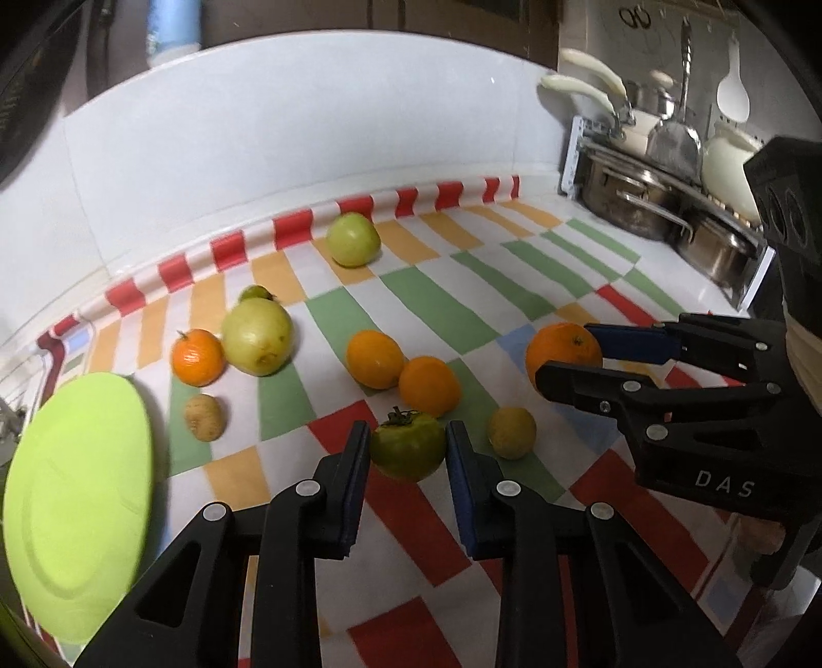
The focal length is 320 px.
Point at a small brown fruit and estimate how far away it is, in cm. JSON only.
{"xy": [204, 418], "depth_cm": 15.0}
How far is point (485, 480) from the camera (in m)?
0.081
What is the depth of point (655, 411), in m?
0.078
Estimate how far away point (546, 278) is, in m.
0.283
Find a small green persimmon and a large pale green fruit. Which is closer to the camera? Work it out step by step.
Small green persimmon: at (409, 446), depth: about 10.6 cm
Large pale green fruit: at (258, 337), depth: about 17.3 cm
Depths: 10.6 < 17.3
Answer: small green persimmon
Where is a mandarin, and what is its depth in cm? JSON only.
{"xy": [198, 357], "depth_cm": 17.3}
